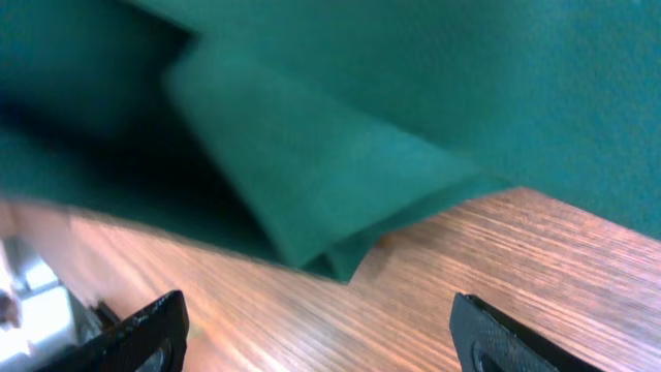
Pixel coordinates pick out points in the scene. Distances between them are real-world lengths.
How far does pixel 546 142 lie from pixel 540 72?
22 mm

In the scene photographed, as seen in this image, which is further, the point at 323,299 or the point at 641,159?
the point at 323,299

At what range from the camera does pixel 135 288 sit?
384mm

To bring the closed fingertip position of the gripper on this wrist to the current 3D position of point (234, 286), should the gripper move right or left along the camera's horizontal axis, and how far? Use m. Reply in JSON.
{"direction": "left", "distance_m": 0.072}

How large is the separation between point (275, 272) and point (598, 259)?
0.575 feet

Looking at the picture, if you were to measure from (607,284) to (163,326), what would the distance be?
0.482 feet

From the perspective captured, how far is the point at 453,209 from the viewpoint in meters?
0.147

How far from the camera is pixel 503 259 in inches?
5.50

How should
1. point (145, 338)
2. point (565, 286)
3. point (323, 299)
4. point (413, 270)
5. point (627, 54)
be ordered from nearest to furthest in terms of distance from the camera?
point (145, 338), point (627, 54), point (565, 286), point (413, 270), point (323, 299)

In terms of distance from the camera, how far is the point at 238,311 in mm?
268

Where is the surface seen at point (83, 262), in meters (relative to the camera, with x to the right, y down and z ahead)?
(-0.351, 0.112, 0.477)

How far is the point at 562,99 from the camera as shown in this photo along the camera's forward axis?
0.338 feet

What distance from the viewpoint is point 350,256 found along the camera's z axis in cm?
17.0

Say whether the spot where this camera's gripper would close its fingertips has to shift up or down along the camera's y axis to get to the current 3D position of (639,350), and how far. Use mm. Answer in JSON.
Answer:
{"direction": "down", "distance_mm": 25}

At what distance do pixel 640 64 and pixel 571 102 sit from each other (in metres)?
0.018

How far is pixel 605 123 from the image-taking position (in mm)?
100

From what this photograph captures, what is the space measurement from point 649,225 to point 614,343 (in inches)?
1.92

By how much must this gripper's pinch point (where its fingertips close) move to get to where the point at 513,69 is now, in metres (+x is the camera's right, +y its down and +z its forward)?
(0.060, -0.072, 0.011)

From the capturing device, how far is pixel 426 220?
0.156m

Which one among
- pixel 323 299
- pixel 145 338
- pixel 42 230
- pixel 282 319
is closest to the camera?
pixel 145 338

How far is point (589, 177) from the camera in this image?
0.107 meters

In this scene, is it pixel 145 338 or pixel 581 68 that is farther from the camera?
pixel 581 68

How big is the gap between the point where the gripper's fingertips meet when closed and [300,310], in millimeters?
138

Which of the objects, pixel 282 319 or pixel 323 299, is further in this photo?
pixel 282 319

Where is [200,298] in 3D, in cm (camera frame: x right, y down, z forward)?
(-11.3, 10.1, 29.8)

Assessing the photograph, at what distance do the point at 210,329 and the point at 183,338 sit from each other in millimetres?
236

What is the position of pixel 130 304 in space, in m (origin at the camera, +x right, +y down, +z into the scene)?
(-0.241, 0.146, 0.407)
